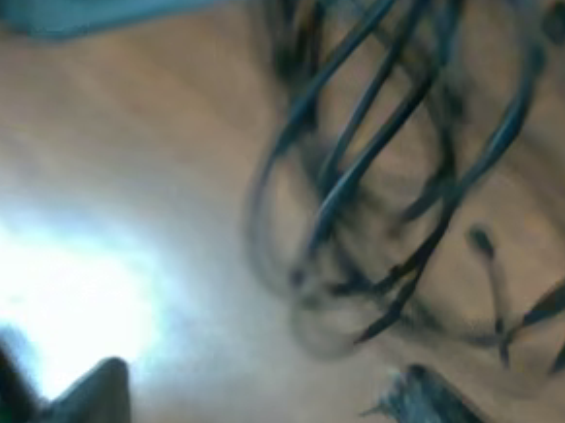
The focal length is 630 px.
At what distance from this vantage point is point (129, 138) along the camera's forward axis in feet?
1.725

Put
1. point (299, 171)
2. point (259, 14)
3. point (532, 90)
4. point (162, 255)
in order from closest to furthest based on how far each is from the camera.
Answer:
point (532, 90) → point (299, 171) → point (162, 255) → point (259, 14)

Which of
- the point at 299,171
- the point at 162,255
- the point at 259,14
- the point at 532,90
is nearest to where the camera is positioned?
the point at 532,90

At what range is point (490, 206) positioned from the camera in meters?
0.370

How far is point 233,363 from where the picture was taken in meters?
0.414

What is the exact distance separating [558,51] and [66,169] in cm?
40.0

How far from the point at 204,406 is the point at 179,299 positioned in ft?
0.248

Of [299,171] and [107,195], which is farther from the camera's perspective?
[107,195]

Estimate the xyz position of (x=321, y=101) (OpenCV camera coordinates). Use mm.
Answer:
(28, -79, 448)

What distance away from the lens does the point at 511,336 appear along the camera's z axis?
0.343 meters

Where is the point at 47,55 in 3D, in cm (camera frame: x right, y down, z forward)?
(-23.7, -15.8, 62.0)

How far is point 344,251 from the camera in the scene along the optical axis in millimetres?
403

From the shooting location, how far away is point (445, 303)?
364mm

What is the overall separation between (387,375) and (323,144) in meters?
0.158

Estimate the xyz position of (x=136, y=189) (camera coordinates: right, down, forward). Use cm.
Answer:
(-11.6, -1.8, 50.1)

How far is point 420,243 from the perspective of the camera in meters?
0.382

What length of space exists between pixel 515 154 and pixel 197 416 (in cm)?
25.6

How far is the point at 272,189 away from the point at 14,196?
0.269 meters

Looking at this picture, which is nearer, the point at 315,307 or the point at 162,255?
the point at 315,307

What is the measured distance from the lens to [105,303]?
18.81 inches

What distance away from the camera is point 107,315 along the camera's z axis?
1.556 ft

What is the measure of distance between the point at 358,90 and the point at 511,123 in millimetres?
108
